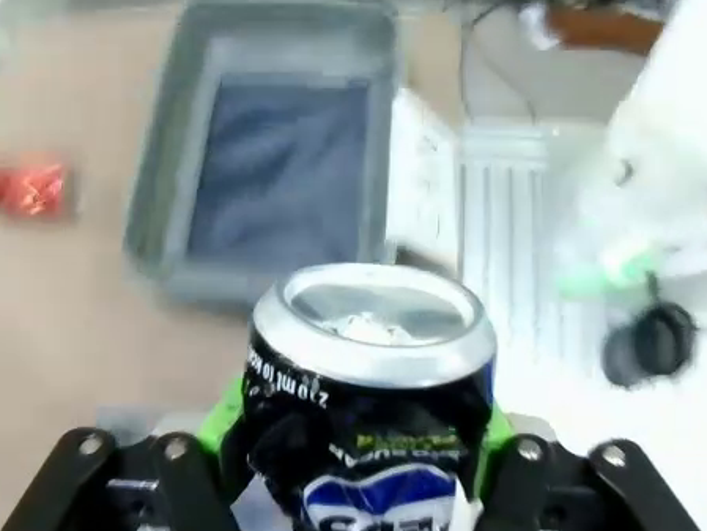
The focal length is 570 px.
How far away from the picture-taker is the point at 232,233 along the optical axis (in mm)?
530

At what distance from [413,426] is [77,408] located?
48.7 centimetres

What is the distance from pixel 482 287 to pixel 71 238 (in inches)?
18.15

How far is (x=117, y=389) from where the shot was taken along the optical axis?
0.498m

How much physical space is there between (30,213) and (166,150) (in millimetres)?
200

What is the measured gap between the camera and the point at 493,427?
120 mm

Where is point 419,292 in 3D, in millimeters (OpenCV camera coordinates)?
(16, 6, 135)

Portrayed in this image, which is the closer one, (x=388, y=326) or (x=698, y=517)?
(x=388, y=326)

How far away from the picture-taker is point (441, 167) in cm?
50.3

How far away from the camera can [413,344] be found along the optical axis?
0.115 metres

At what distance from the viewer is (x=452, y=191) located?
1.677ft

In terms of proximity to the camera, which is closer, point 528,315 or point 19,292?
point 19,292

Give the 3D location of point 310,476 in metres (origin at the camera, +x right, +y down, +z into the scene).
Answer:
(-0.009, 0.045, 0.115)

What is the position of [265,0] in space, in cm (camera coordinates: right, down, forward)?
(-8.4, -25.7, 51.0)

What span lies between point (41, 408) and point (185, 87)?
0.352 metres

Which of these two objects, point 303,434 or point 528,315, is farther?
point 528,315

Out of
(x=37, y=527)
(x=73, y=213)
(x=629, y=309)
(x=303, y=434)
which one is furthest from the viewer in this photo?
(x=629, y=309)

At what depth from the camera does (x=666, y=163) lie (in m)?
0.430

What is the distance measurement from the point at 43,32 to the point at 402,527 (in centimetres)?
77.2

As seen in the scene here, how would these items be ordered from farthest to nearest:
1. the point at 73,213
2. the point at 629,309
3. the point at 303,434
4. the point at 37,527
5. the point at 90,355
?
the point at 629,309 > the point at 73,213 > the point at 90,355 > the point at 303,434 > the point at 37,527

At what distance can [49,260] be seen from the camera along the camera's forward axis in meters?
0.543

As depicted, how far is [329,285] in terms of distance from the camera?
0.439ft

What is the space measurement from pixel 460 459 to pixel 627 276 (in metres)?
0.585
